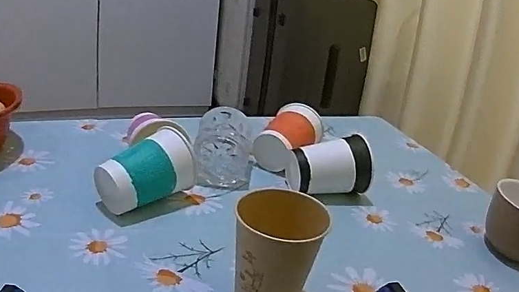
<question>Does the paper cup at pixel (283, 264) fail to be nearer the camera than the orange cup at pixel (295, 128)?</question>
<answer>no</answer>
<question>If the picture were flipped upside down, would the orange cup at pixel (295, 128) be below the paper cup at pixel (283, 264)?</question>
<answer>yes</answer>
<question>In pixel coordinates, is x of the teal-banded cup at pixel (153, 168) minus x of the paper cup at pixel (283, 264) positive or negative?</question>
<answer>negative</answer>
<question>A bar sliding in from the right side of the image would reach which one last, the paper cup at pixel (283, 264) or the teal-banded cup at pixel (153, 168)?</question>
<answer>the teal-banded cup</answer>
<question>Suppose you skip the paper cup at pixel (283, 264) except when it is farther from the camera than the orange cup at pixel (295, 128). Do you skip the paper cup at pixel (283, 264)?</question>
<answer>yes</answer>
